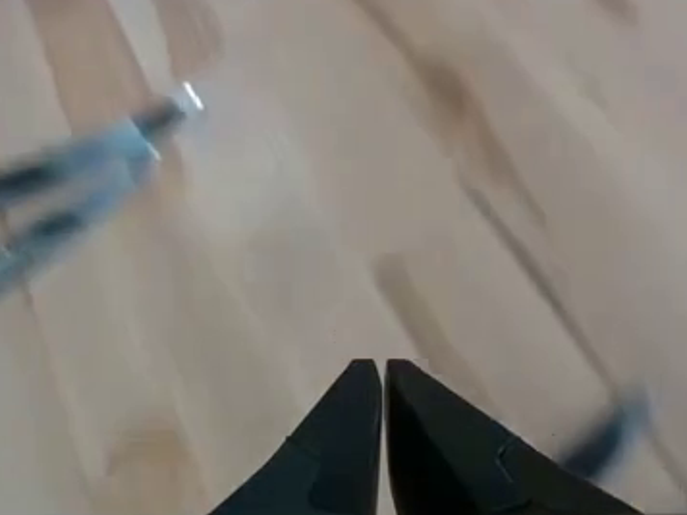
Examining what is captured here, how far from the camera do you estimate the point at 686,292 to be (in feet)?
0.631

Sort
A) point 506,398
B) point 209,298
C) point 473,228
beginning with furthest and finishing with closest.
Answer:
point 209,298 → point 473,228 → point 506,398

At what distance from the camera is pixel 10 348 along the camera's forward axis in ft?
0.861

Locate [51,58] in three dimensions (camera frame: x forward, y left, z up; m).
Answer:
(0.321, 0.148, 0.100)

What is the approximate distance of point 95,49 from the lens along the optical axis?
31.3 centimetres

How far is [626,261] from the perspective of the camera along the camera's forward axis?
0.658ft

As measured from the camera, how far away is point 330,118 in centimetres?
25.4

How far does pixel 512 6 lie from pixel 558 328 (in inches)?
5.01

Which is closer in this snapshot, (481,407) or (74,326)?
(481,407)

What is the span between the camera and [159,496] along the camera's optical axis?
0.719ft

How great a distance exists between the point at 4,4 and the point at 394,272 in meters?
0.282

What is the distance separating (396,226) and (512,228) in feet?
0.132

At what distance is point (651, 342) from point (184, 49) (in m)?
0.230

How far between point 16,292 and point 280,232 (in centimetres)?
12.5

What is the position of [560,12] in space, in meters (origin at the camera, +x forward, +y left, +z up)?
(0.239, -0.080, 0.091)

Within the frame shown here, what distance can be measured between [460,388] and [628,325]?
0.055 metres

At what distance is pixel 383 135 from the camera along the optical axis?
244mm

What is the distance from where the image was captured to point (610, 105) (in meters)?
0.221

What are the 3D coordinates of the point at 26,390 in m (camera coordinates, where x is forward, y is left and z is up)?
(0.252, 0.130, -0.054)

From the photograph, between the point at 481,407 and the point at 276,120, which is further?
the point at 276,120

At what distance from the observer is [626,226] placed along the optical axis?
0.204 meters

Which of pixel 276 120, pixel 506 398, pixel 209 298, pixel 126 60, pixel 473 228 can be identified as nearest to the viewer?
pixel 506 398

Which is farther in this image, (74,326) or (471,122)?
(74,326)
